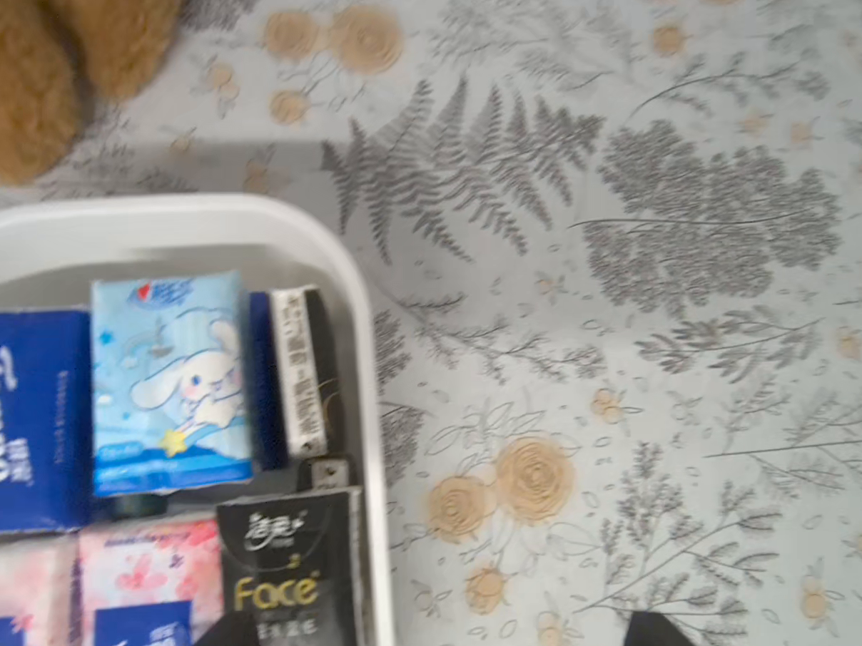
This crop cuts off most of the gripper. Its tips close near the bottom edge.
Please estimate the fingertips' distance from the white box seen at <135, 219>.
Roughly 0.171 m.
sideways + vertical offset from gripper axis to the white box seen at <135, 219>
Left 0.114 m and up 0.054 m.
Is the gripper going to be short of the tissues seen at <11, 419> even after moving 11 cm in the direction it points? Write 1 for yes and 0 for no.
0
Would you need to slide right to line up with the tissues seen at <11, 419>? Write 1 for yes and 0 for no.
0
